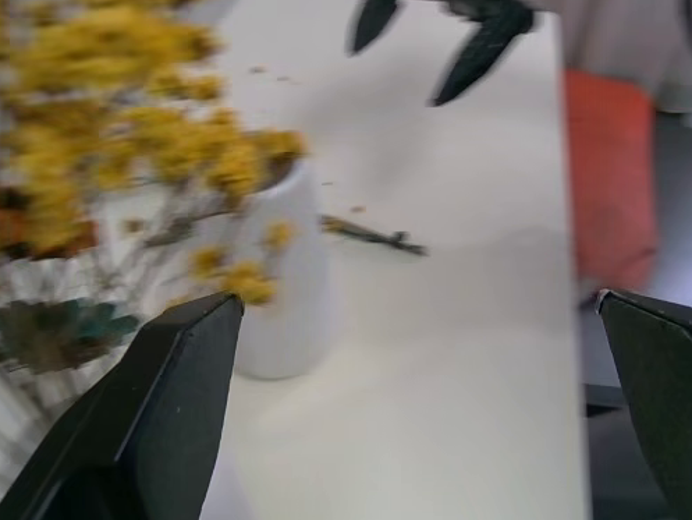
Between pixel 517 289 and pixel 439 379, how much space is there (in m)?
0.09

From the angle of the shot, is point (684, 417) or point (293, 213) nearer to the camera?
point (684, 417)

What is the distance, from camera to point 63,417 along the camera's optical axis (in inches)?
2.61

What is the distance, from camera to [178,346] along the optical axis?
75mm

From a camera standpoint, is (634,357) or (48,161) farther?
(48,161)

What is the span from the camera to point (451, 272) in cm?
39.1

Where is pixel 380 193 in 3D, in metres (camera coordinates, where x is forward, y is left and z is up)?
(0.447, -0.029, 0.054)

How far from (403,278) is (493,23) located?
0.574 feet

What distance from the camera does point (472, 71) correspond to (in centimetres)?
30.3

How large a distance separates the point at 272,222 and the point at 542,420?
0.635 feet

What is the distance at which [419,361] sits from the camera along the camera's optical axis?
343 mm

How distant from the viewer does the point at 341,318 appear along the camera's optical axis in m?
0.37

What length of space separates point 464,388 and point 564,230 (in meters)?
0.17

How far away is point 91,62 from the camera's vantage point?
132 mm

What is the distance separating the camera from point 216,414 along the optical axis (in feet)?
0.28

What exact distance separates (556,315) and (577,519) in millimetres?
132

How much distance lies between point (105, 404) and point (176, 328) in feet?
0.05

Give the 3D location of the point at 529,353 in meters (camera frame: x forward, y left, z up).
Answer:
(0.343, -0.117, -0.060)

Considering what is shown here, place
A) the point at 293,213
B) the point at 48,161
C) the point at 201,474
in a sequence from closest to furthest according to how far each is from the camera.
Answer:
the point at 201,474
the point at 48,161
the point at 293,213

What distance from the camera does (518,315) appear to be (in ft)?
1.19

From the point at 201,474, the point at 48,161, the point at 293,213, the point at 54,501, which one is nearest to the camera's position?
the point at 54,501

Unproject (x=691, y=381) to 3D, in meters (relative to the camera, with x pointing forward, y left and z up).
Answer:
(0.073, -0.048, -0.017)
